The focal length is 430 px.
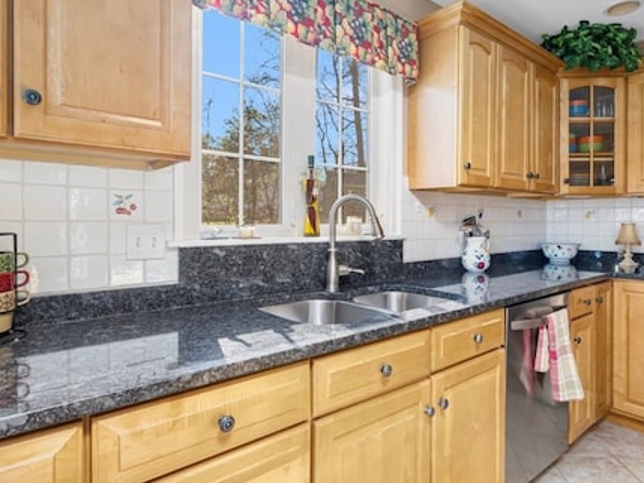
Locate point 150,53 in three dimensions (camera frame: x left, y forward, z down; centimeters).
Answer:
(43, 109, -47)

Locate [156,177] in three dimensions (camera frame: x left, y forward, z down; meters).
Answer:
(0.55, 1.47, -0.22)

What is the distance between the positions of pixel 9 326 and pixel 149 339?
36 cm

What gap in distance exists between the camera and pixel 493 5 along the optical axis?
2.34 meters

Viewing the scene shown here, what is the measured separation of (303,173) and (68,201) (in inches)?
37.9

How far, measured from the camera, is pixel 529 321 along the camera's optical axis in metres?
1.81

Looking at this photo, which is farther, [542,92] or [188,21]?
[542,92]

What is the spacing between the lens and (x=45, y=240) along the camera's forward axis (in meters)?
1.27

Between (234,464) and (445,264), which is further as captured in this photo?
(445,264)

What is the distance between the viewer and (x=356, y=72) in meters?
2.19

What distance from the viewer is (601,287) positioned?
93.2 inches

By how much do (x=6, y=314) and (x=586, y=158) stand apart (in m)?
3.05

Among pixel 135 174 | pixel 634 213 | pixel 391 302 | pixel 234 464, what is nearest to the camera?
pixel 234 464

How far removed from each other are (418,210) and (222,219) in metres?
1.09

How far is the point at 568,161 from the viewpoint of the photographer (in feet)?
8.79

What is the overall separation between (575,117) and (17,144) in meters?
2.92

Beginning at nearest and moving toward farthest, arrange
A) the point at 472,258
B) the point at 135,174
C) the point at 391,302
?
the point at 135,174, the point at 391,302, the point at 472,258

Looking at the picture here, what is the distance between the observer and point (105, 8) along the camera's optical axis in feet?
3.36

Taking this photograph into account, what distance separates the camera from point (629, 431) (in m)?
2.48

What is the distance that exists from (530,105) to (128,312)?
2.33 meters

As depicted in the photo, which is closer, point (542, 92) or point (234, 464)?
point (234, 464)

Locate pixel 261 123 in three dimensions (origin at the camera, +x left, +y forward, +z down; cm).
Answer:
(25, 186, -51)

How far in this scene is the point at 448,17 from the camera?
204 centimetres
